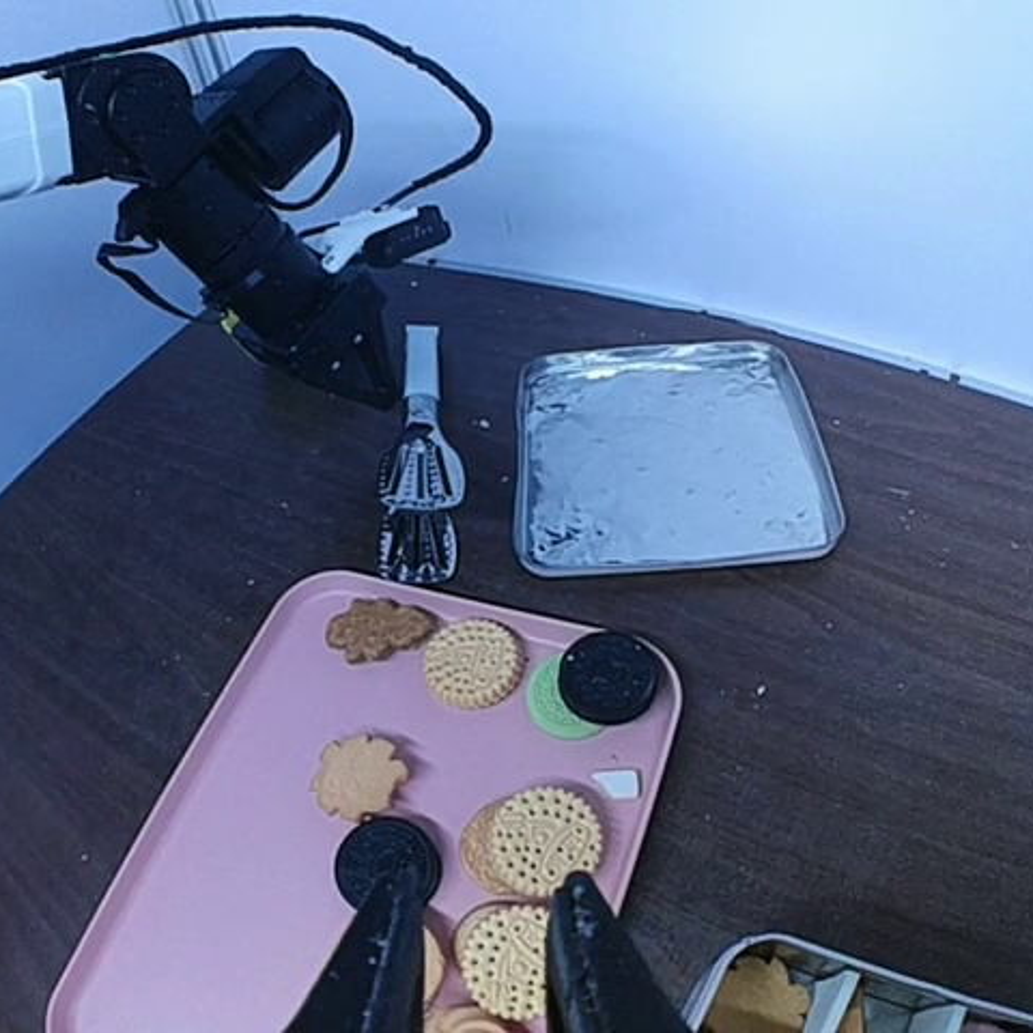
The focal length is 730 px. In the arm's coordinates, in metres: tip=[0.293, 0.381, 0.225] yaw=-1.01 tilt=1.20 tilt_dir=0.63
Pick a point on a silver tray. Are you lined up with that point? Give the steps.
Silver tray: pixel (668, 457)
Spot straight below the gripper: (578, 1016)
Error right in the picture: about 0.081 m
Error up in the picture: about 0.300 m
Picture right, in the arm's axes = (cos(yaw), sin(yaw)) = (cos(-1.01), sin(-1.01)) = (0.532, -0.847)
Picture up, in the arm's axes = (-sin(yaw), cos(yaw)) = (0.847, 0.532)
Move = error right * picture right + error up * picture up = 0.081 * (0.532, -0.847) + 0.300 * (0.847, 0.532) = (0.297, 0.091) m
Target = tip + move = (0.293, 0.381) + (0.297, 0.091) = (0.590, 0.472) m
Distance to move = sqrt(0.297^2 + 0.091^2) = 0.311 m
Lined up (within 0.02 m)? 0.311 >= 0.02, so no
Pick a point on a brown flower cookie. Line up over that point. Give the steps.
Brown flower cookie: pixel (377, 629)
Spot straight below the gripper: (578, 1016)
Error right in the picture: about -0.087 m
Error up in the picture: about 0.192 m
Picture right, in the arm's axes = (cos(yaw), sin(yaw)) = (cos(-1.01), sin(-1.01)) = (0.532, -0.847)
Picture up, in the arm's axes = (-sin(yaw), cos(yaw)) = (0.847, 0.532)
Move = error right * picture right + error up * picture up = -0.087 * (0.532, -0.847) + 0.192 * (0.847, 0.532) = (0.116, 0.176) m
Target = tip + move = (0.293, 0.381) + (0.116, 0.176) = (0.409, 0.557) m
Distance to move = sqrt(0.116^2 + 0.176^2) = 0.211 m
Lined up already (within 0.02 m)? 0.211 >= 0.02, so no
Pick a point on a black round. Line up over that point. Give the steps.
Black round: pixel (381, 848)
Spot straight below the gripper: (578, 1016)
Error right in the picture: about -0.079 m
Error up in the picture: about 0.076 m
Picture right, in the arm's axes = (cos(yaw), sin(yaw)) = (cos(-1.01), sin(-1.01)) = (0.532, -0.847)
Picture up, in the arm's axes = (-sin(yaw), cos(yaw)) = (0.847, 0.532)
Move = error right * picture right + error up * picture up = -0.079 * (0.532, -0.847) + 0.076 * (0.847, 0.532) = (0.022, 0.107) m
Target = tip + move = (0.293, 0.381) + (0.022, 0.107) = (0.315, 0.488) m
Distance to move = sqrt(0.022^2 + 0.107^2) = 0.109 m
Lined up already (within 0.02 m)? 0.109 >= 0.02, so no
